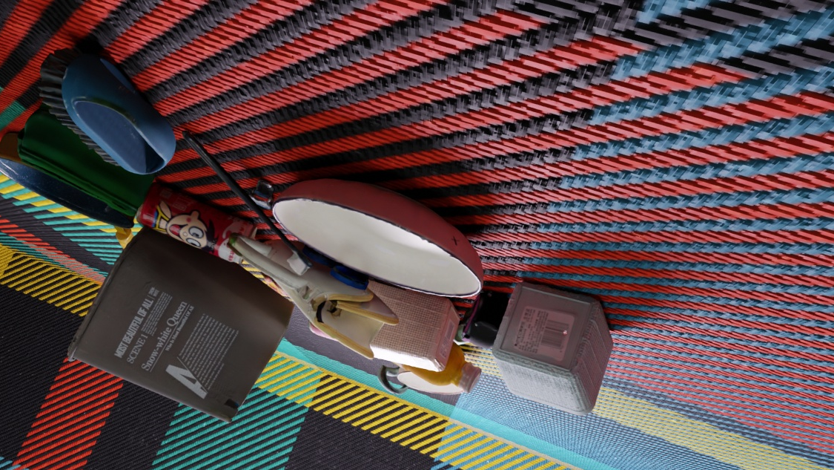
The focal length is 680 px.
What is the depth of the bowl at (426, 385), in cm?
112.3
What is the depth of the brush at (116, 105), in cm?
54.0
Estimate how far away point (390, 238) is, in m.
0.570
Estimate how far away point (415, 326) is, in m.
0.789
